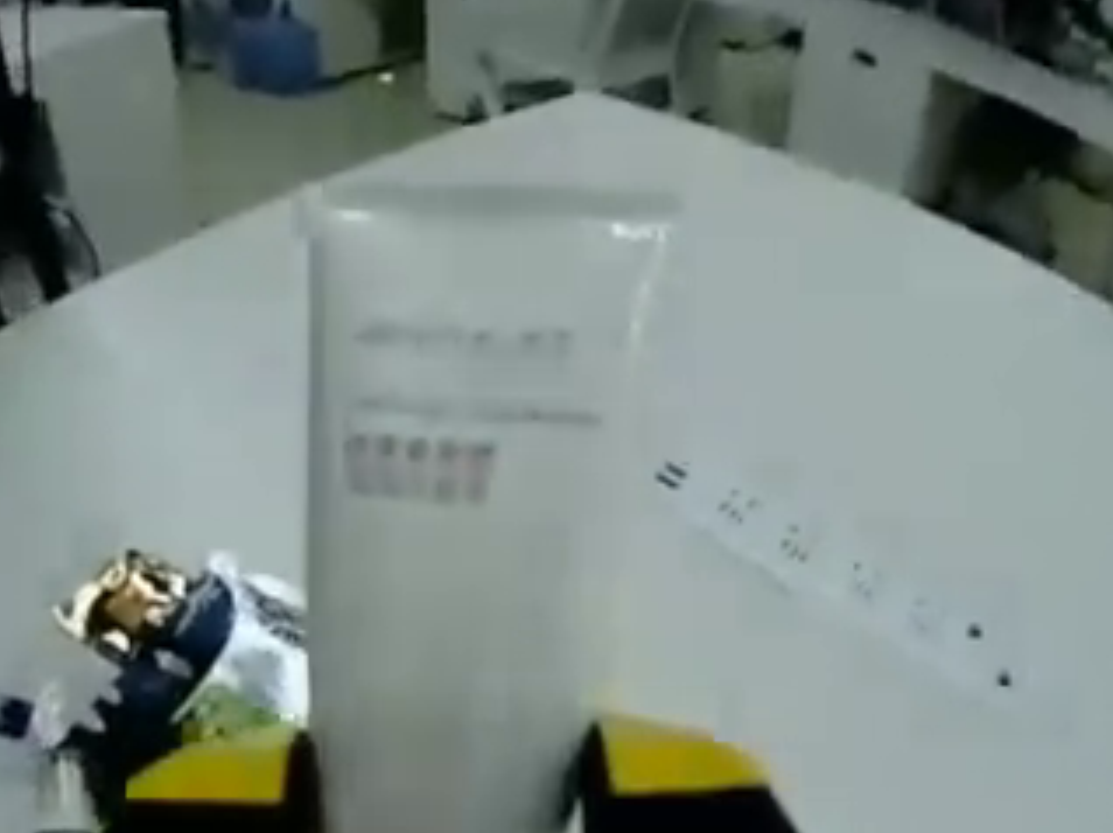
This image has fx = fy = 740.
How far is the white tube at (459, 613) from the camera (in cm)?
10.7
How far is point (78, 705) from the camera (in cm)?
29.4
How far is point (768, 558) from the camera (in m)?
0.359
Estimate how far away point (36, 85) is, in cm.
156.0
